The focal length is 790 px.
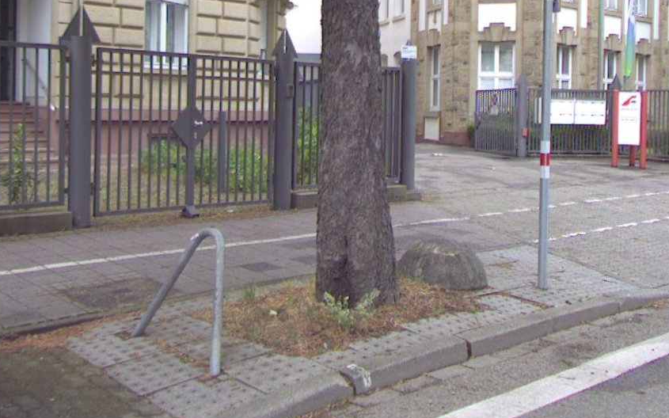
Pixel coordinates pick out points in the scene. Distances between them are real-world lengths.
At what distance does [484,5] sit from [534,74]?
273 cm

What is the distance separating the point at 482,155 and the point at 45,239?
14.9 metres

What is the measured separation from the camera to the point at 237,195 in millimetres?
10281

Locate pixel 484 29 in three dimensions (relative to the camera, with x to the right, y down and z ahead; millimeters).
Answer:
(4897, -5624, 25448)

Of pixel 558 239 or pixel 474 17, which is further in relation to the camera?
pixel 474 17

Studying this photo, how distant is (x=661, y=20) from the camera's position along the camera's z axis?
30.7m

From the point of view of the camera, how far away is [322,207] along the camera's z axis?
5587mm

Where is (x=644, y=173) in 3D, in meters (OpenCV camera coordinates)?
(6.62, -0.75, 17.24)

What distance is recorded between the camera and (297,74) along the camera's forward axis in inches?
1599

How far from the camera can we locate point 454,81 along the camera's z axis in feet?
84.9

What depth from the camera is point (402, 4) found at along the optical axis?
103ft

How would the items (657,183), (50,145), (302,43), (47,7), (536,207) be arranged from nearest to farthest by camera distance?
(50,145), (536,207), (47,7), (657,183), (302,43)

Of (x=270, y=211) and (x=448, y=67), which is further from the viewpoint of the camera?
(x=448, y=67)

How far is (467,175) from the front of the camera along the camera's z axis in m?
15.6

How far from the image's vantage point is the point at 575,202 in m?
12.5

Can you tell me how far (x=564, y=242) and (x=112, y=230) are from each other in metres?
5.08

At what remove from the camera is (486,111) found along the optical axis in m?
23.1

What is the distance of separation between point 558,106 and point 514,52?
4584 millimetres

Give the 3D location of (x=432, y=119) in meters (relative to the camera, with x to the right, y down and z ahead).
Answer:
(3.48, -3.06, 28.01)

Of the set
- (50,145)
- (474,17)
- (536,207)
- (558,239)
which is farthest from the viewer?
(474,17)

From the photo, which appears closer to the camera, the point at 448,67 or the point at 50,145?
the point at 50,145

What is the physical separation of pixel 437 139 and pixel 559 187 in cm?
1322

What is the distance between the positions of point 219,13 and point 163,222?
838 centimetres
